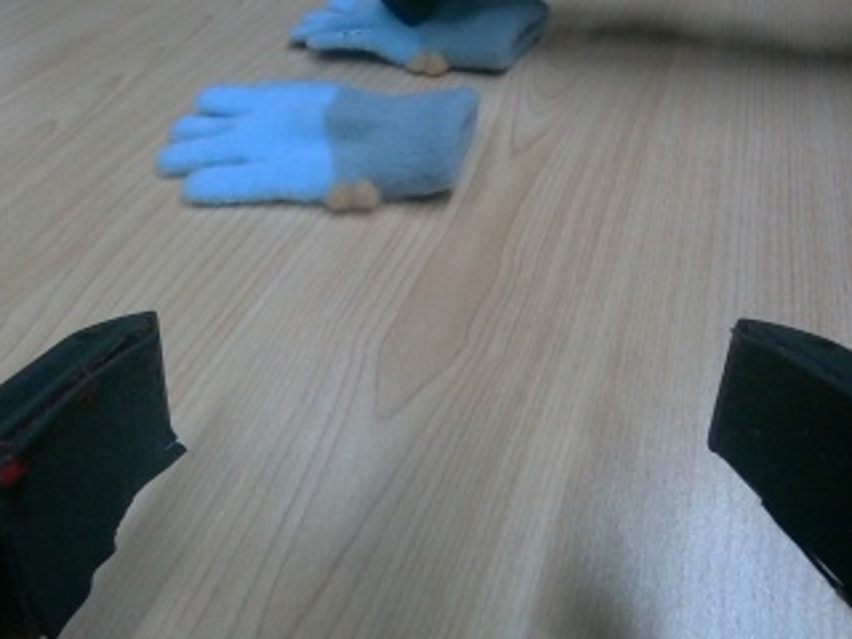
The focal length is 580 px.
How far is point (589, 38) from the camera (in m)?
0.29
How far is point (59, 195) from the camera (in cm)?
23.5
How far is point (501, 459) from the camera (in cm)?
13.8
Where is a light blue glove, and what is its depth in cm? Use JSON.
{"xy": [483, 33], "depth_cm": 27.2}
